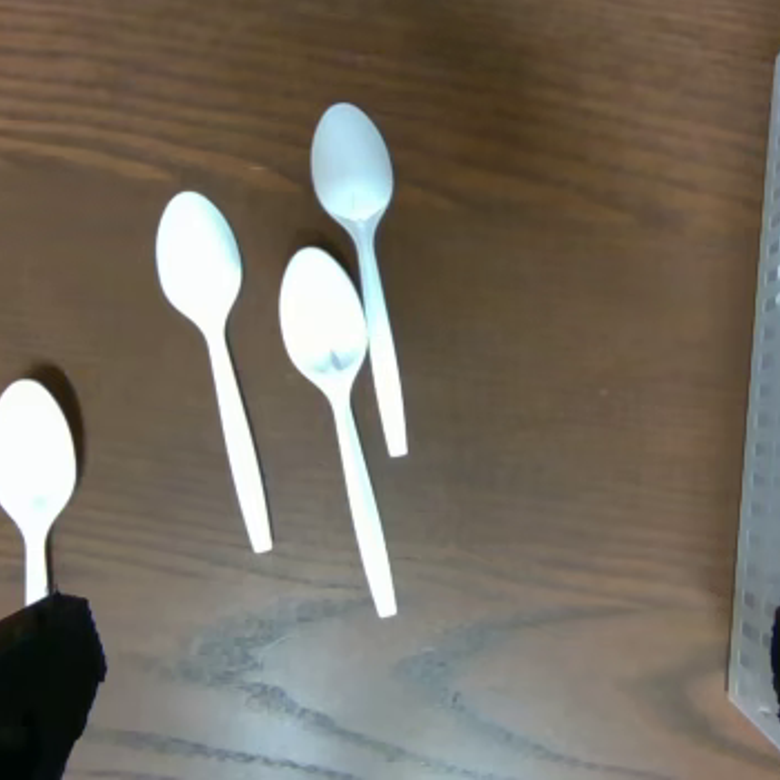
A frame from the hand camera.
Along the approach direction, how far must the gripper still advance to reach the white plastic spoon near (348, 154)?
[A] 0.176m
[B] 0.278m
B
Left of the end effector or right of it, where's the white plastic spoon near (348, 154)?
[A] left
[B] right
A
